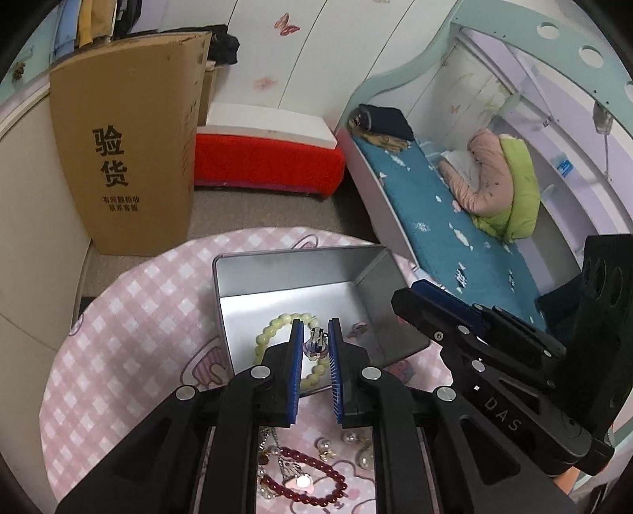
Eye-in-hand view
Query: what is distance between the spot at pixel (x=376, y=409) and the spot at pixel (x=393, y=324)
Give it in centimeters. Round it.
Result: approximately 15 cm
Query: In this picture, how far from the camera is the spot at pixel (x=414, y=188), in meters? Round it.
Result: approximately 1.08 m
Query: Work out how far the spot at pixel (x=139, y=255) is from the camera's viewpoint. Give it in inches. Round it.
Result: approximately 34 in
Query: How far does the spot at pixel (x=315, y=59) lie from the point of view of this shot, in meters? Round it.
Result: approximately 0.94 m
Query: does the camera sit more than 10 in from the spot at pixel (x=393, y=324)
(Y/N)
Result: N
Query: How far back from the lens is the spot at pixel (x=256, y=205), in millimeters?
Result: approximately 1244 mm
